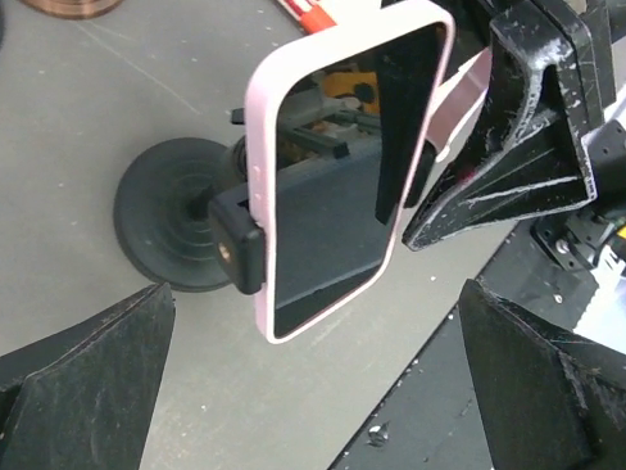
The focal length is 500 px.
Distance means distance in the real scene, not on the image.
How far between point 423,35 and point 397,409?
324 millimetres

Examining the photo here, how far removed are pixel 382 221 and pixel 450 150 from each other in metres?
0.277

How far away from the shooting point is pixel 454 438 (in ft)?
1.368

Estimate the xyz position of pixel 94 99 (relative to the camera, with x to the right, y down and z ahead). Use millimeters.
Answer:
(-156, -96, 353)

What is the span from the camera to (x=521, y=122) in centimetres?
15.3

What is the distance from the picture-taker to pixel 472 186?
0.191 m

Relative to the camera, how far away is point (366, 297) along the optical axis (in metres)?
0.412

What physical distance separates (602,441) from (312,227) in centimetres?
12.9

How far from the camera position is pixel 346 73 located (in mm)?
146

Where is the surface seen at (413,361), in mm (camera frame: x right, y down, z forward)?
(84, 106, 419)

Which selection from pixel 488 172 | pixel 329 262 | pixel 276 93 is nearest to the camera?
pixel 276 93

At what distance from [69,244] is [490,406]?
0.970 feet

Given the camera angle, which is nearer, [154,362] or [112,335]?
[112,335]

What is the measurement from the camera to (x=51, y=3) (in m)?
0.345

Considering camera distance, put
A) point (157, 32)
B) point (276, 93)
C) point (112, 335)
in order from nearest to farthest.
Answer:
point (112, 335), point (276, 93), point (157, 32)

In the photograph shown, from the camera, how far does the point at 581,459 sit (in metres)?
0.080

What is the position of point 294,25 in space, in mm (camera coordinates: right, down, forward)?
(-16, -180, 429)

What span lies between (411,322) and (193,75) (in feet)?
0.877

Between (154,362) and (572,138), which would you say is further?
(572,138)

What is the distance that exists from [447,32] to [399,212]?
0.088 metres

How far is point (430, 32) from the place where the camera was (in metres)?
0.153

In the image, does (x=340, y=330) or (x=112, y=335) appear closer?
(x=112, y=335)

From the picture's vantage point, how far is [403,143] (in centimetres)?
19.2
